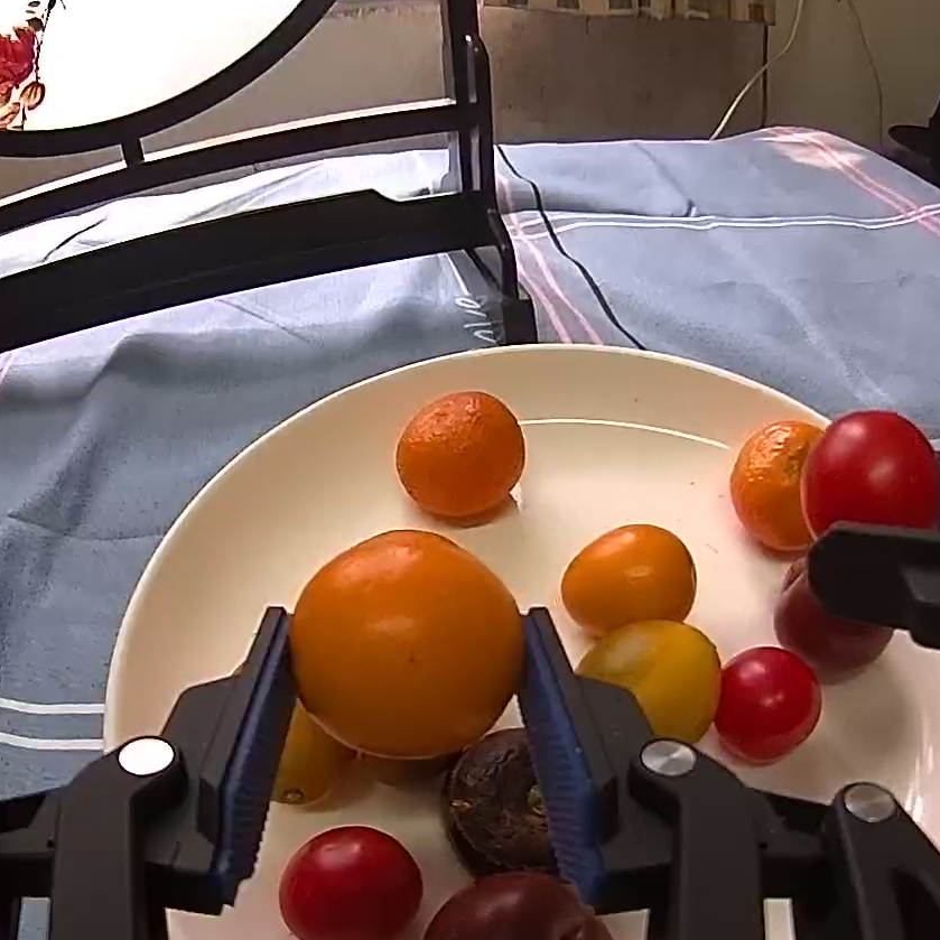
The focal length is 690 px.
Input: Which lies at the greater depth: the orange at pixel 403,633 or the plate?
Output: plate
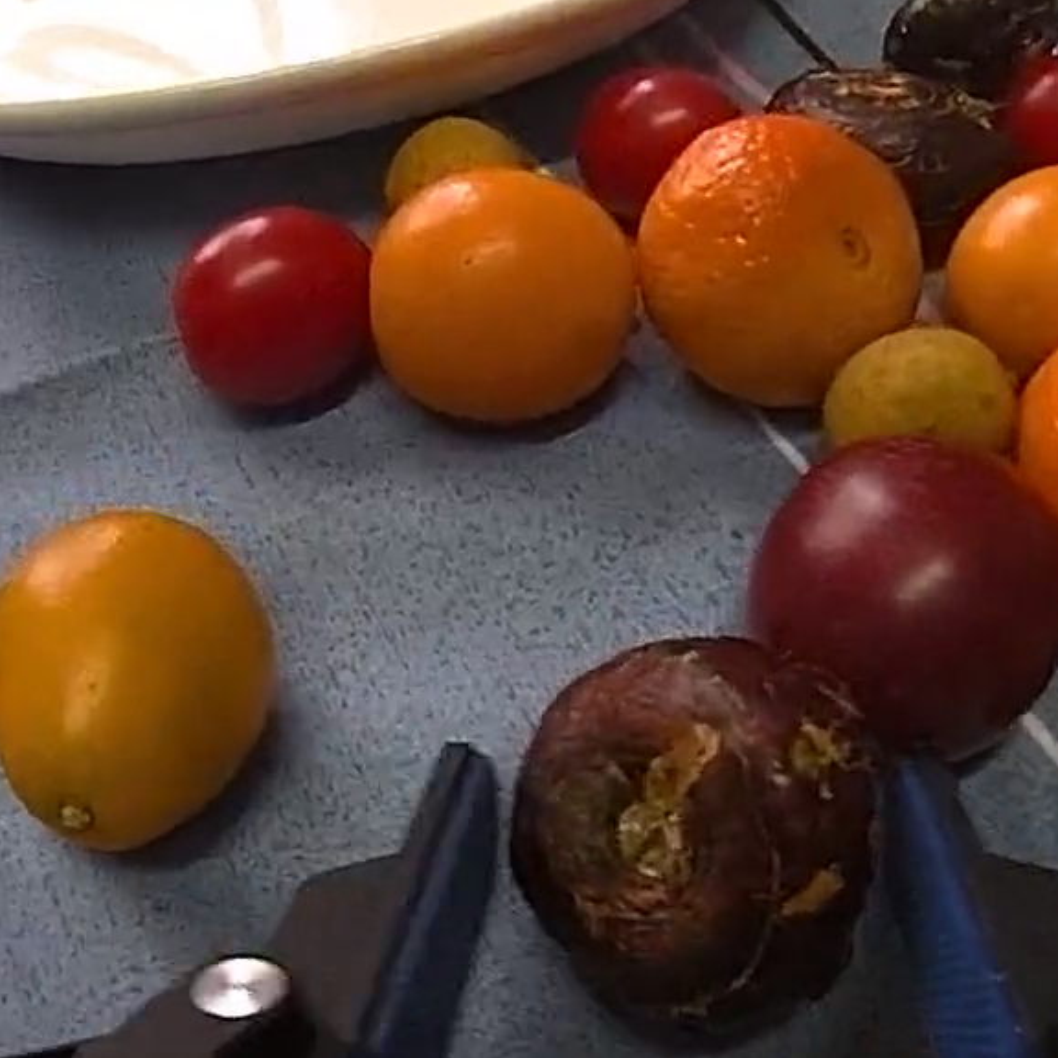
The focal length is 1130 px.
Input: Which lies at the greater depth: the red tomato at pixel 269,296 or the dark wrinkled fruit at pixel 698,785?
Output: red tomato
